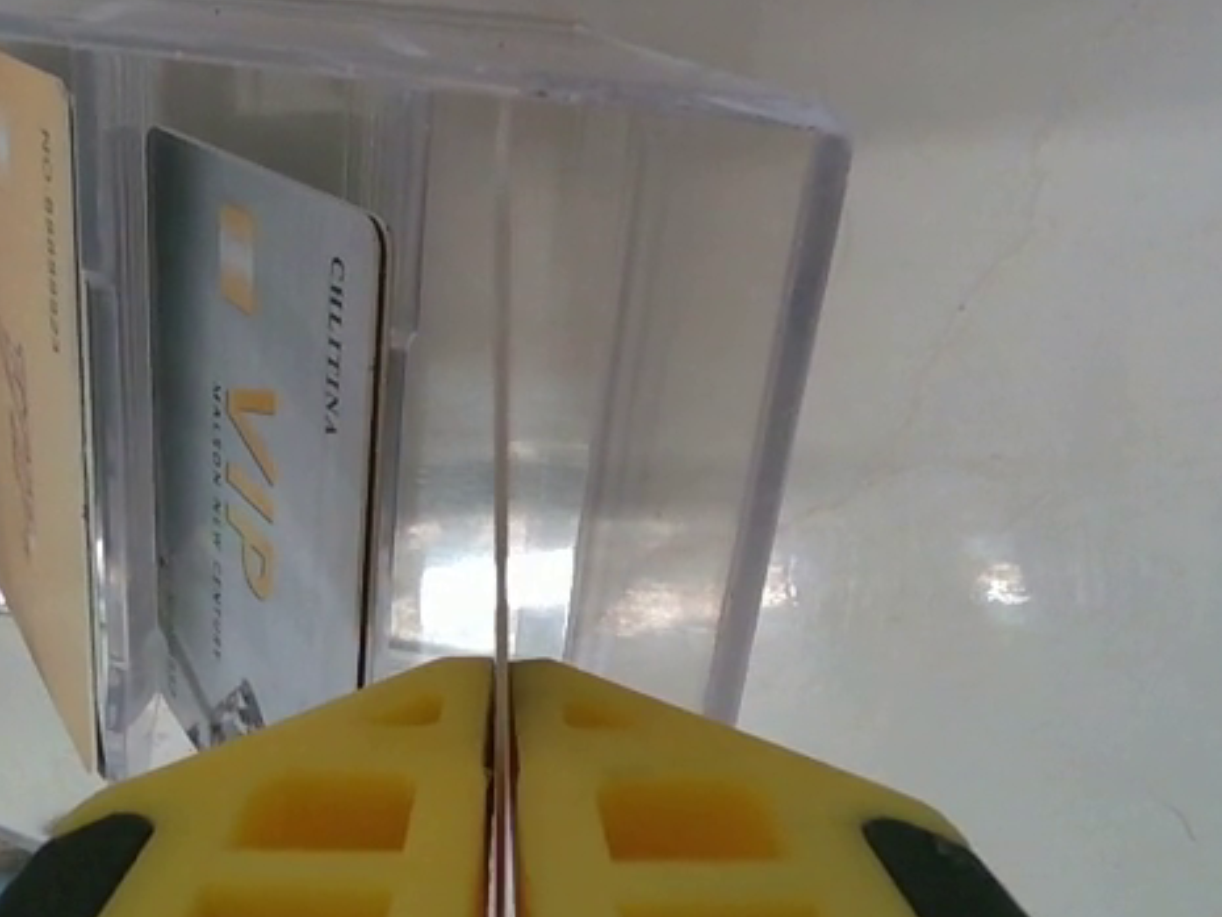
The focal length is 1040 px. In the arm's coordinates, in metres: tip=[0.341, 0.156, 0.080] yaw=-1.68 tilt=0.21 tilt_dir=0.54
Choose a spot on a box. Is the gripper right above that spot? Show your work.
Box: at (618, 206)
Spot straight below the gripper: (557, 438)
Offset right in the image: about 0.007 m
Offset up in the image: about 0.035 m
Image right, in the arm's axes = (cos(yaw), sin(yaw)) = (cos(-1.68), sin(-1.68)) = (-0.109, -0.994)
Image up, in the arm's axes = (-sin(yaw), cos(yaw)) = (0.994, -0.109)
Move = offset right * image right + offset up * image up = 0.007 * (-0.109, -0.994) + 0.035 * (0.994, -0.109) = (0.034, -0.011) m
Goal = tip + move = (0.341, 0.156) + (0.034, -0.011) = (0.375, 0.145) m
Length of the move = sqrt(0.034^2 + (-0.011)^2) = 0.036 m
Lined up (within 0.02 m)? 0.036 >= 0.02, so no
